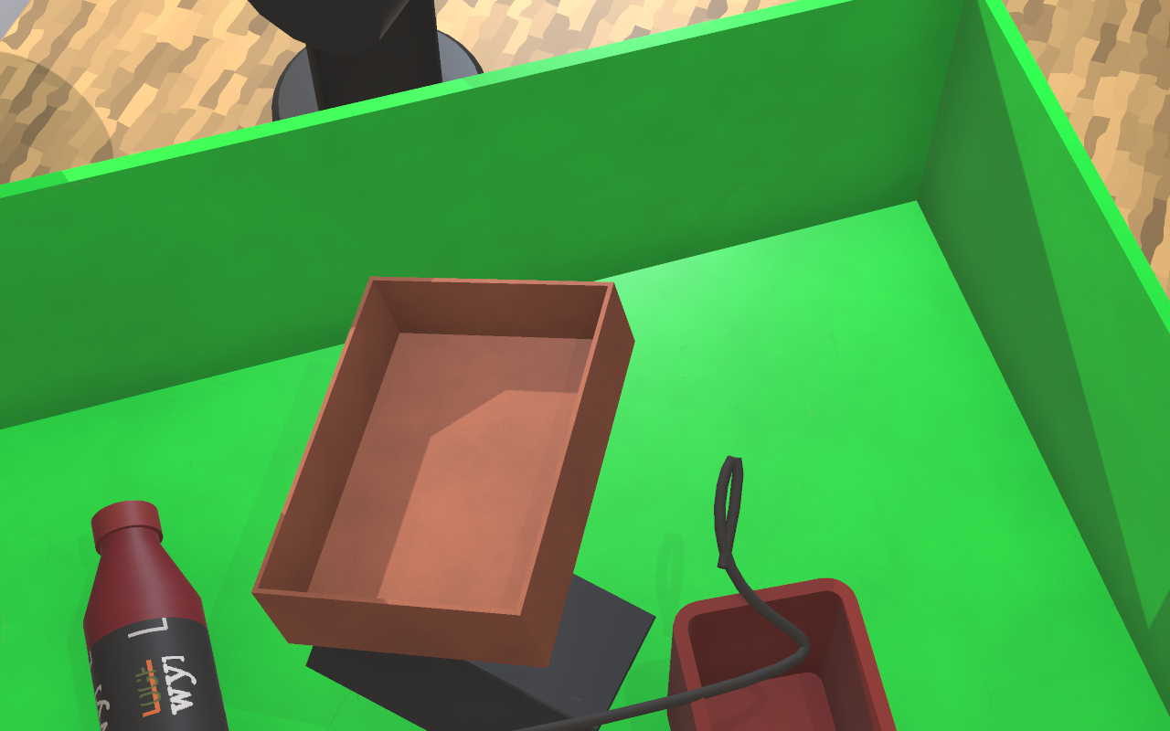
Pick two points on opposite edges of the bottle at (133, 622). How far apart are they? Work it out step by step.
Actual size ≈ 5.0 cm
Endpoints: (84, 631), (203, 611)
Size in the image = √((203 − 84)² + (631 − 611)²) = 121 px
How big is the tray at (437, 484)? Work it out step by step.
Actual size ≈ 16.3 cm
Endpoints: (393, 652), (493, 280)
Size in the image = √((493 − 393)² + (652 − 280)²) = 385 px
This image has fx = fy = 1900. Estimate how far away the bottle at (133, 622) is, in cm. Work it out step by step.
Depth = focal length × actual size ÷ size in the image = 1900 × 5.0 ÷ 121 = 78.5 cm
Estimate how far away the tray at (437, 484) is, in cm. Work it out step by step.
Depth = focal length × actual size ÷ size in the image = 1900 × 16.3 ÷ 385 = 80.4 cm
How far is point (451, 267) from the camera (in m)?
0.910
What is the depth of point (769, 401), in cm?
91.8
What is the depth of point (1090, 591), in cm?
86.4
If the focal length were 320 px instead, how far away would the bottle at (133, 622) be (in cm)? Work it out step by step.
Depth = focal length × actual size ÷ size in the image = 320 × 5.0 ÷ 121 = 13.2 cm
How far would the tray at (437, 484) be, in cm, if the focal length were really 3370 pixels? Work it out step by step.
Depth = focal length × actual size ÷ size in the image = 3370 × 16.3 ÷ 385 = 142.7 cm
